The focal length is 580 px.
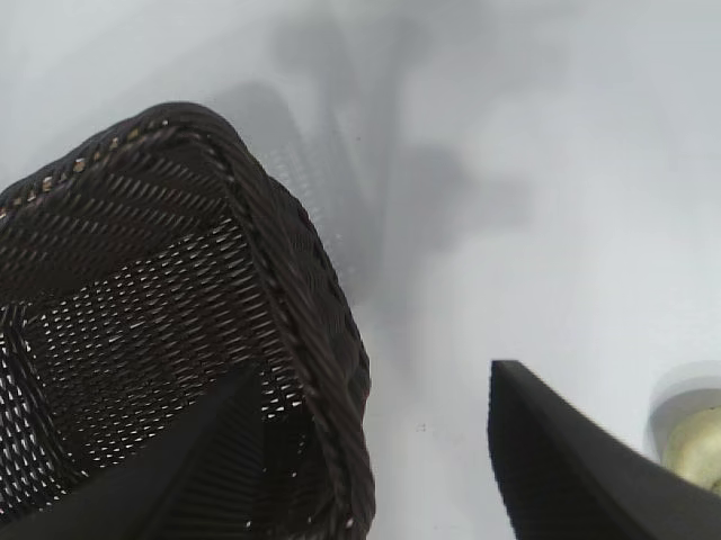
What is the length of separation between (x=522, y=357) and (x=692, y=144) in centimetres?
14.4

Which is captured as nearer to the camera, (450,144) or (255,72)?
(450,144)

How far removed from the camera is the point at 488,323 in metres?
0.340

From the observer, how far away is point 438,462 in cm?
34.8

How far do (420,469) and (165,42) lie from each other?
37.5 centimetres

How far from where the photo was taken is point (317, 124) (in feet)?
1.318

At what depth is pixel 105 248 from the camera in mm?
355

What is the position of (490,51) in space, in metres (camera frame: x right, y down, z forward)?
(0.077, -0.126, 0.354)

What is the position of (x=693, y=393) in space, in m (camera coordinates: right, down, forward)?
(0.165, 0.068, 0.293)

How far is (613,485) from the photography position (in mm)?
77

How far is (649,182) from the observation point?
12.20 inches

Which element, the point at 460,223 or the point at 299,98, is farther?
the point at 299,98

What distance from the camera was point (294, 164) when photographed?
408 mm

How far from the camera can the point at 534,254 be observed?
332mm

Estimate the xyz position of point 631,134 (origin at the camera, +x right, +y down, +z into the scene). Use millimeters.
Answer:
(145, -67, 316)

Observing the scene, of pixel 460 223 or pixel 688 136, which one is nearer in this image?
pixel 688 136

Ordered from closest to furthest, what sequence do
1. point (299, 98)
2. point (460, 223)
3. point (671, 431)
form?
point (671, 431)
point (460, 223)
point (299, 98)

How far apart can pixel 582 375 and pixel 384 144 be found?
18.5cm

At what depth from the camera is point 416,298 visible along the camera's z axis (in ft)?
1.185

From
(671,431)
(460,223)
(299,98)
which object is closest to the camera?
(671,431)

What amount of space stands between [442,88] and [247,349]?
8.10 inches

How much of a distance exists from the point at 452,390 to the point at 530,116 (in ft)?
0.555

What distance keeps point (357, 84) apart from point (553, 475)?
339 mm
